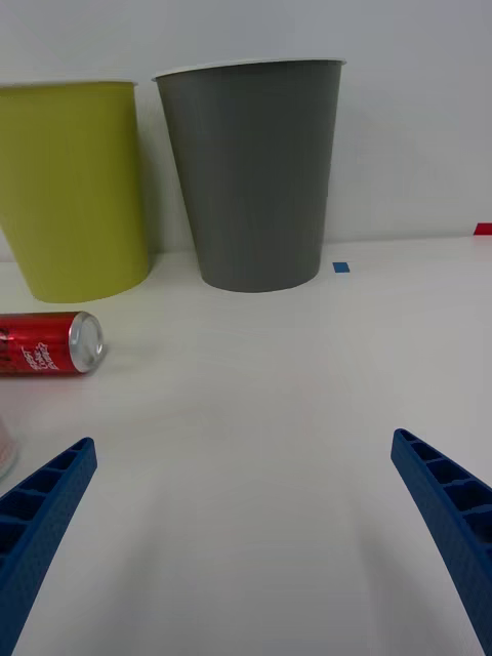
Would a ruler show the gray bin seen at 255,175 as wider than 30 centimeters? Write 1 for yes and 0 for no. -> 0
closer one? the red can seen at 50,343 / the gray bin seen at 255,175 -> The red can
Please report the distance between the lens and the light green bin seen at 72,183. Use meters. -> 0.418 meters
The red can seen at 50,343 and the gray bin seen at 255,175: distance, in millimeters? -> 250 millimeters
